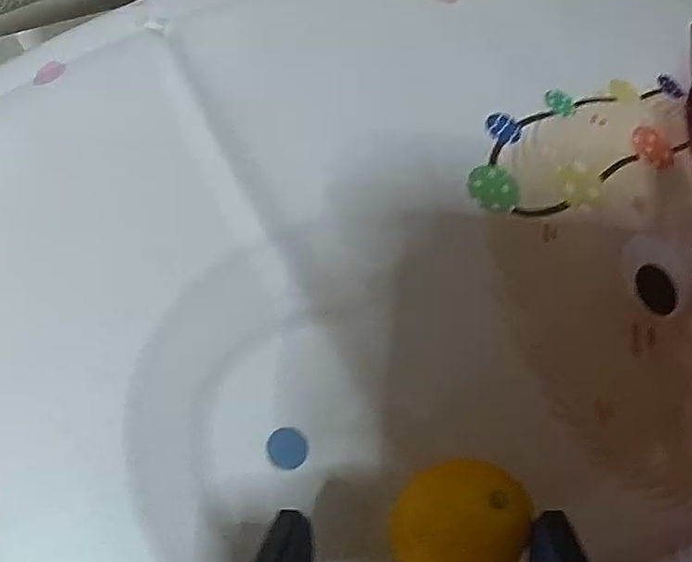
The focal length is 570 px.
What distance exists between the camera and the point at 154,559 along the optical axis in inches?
4.86

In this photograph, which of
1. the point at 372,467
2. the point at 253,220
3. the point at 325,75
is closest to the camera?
the point at 372,467

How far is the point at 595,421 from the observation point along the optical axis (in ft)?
0.50

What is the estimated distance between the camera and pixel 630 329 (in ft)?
0.54

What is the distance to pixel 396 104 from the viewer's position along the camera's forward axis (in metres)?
0.18

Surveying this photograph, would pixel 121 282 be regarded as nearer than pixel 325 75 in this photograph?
Yes

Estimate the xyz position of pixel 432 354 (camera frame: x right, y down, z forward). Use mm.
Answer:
(23, 20, 152)

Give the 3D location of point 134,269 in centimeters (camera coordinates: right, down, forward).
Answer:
(-5.8, -0.5, 15.0)

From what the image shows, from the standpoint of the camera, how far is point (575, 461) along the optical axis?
146mm

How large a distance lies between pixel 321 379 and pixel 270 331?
0.060 feet

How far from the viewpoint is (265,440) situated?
0.453ft

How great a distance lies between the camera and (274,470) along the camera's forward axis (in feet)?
0.45

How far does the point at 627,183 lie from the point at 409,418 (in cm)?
11.7

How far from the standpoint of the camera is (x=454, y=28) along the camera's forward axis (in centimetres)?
20.1

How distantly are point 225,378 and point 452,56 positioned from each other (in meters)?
0.14

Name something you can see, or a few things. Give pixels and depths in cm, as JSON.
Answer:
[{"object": "small orange", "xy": [461, 524], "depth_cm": 11.0}, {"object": "printed tablecloth", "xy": [45, 237], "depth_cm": 15.0}]

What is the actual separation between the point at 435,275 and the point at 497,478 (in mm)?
63

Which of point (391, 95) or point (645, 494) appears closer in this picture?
point (645, 494)
